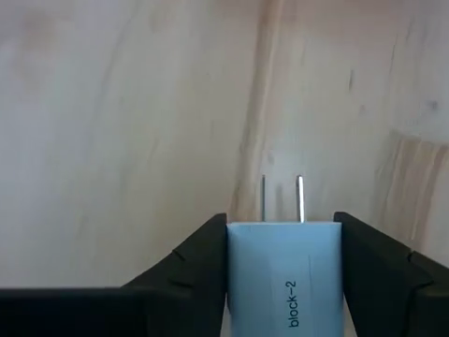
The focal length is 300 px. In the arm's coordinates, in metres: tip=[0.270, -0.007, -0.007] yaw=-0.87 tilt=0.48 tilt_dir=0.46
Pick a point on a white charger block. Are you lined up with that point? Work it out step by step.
White charger block: pixel (282, 271)
Going straight down, the gripper lands at: (285, 224)
Error right in the picture ≈ -0.005 m
Error up in the picture ≈ -0.013 m
Picture right, in the arm's axes = (cos(yaw), sin(yaw)) = (cos(-0.87), sin(-0.87)) = (0.645, -0.764)
Picture up, in the arm's axes = (-sin(yaw), cos(yaw)) = (0.764, 0.645)
Move = error right · picture right + error up · picture up = -0.005 · (0.645, -0.764) + (-0.013) · (0.764, 0.645) = (-0.013, -0.005) m
Target = tip + move = (0.270, -0.007) + (-0.013, -0.005) = (0.257, -0.012) m
Distance to move = √((-0.013)² + (-0.005)²) = 0.014 m
Lined up (within 0.02 m)? 0.014 < 0.02, so yes
